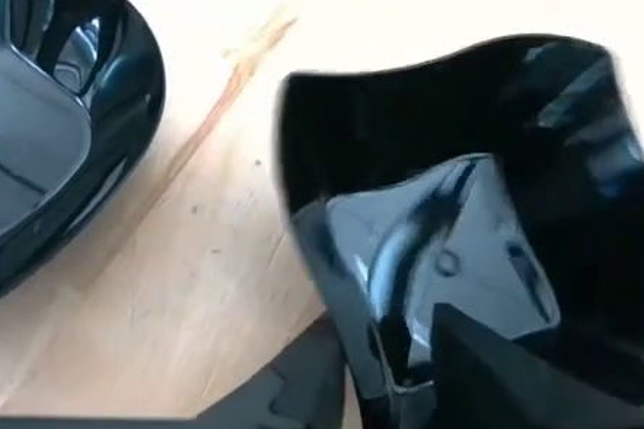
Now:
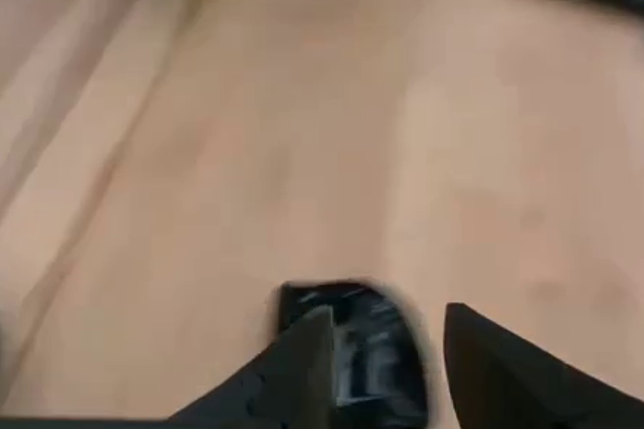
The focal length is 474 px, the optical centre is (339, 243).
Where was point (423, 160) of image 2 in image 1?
out of view
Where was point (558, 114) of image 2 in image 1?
out of view
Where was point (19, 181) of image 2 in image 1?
out of view
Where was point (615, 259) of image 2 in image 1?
out of view
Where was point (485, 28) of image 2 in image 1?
out of view
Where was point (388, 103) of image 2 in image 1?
out of view
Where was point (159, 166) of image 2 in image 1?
out of view
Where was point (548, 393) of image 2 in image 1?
on the gripper
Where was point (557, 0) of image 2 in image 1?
out of view
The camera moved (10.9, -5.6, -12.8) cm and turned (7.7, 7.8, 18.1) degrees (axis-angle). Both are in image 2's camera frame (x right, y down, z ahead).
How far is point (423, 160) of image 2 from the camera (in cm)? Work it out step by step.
Same point in image 1: out of view, so can't triangulate
Estimated depth ~ 38.6 cm
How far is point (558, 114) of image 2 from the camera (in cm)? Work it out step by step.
Same point in image 1: out of view, so can't triangulate
Estimated depth ~ 45.2 cm
